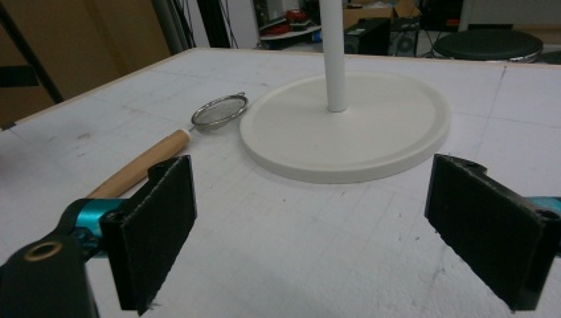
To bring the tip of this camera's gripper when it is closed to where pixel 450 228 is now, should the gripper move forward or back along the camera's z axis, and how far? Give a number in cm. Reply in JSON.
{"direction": "back", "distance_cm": 2.6}

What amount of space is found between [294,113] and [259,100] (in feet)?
0.212

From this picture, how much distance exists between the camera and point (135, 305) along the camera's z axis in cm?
6.4

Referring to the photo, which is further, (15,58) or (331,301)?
(15,58)

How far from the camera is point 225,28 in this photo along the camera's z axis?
58.80 inches

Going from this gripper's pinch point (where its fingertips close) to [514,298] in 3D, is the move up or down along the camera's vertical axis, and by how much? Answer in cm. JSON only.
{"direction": "down", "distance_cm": 2.5}

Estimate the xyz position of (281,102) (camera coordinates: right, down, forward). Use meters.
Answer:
(0.001, -0.065, 0.335)

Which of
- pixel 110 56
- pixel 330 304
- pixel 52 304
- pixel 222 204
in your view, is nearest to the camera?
pixel 52 304

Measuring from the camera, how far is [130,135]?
35.8cm

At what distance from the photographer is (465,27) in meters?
1.577

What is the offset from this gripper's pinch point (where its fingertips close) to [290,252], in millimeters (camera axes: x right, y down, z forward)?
(-2, 52, 68)

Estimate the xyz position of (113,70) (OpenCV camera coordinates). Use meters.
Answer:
(-1.053, -0.552, 1.801)

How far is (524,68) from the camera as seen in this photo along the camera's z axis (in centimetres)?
32.9

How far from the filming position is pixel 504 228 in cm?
6.7

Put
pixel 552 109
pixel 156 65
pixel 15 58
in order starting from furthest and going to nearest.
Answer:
pixel 15 58 → pixel 156 65 → pixel 552 109

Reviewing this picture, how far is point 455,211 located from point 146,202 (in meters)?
0.085

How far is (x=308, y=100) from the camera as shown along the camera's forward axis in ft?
1.077

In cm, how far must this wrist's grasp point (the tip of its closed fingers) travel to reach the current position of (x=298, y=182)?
12.2

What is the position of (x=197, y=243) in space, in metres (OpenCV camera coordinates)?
(-0.057, 0.059, 0.199)

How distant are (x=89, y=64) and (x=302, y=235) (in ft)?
6.492

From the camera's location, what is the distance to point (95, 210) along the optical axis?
0.241 ft

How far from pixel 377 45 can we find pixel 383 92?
1635mm

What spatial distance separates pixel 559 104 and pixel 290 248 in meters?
0.282

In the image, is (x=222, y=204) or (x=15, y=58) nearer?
(x=222, y=204)

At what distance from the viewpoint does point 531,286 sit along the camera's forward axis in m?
0.062

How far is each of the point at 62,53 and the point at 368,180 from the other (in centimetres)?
194.9

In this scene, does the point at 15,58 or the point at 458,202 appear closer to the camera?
the point at 458,202
